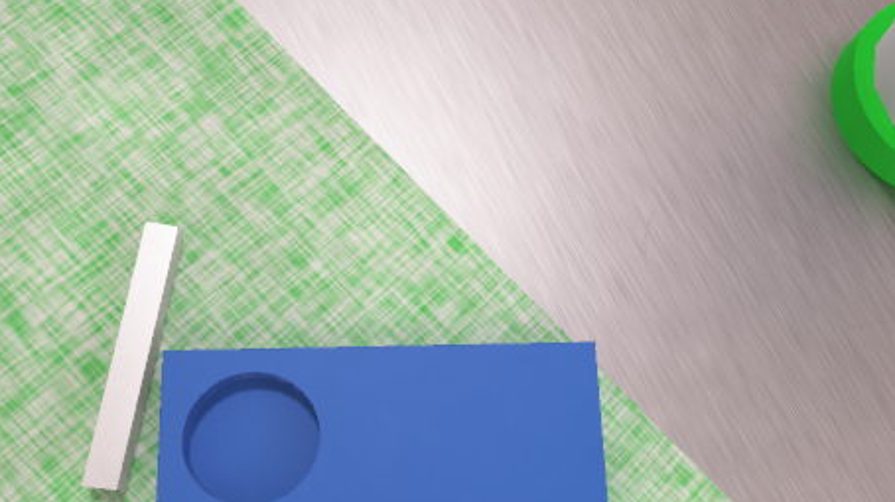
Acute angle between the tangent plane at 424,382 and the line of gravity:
90°
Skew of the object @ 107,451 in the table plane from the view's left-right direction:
82°
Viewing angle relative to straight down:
19°
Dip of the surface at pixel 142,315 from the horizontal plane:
0°
